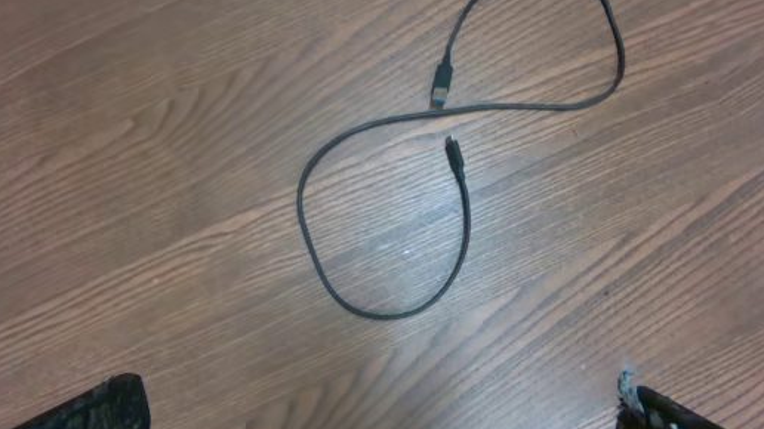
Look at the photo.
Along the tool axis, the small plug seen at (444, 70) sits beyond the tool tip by 380 millimeters.
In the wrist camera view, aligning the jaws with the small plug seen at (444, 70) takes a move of 49 millimeters to the right and 15 millimeters up.
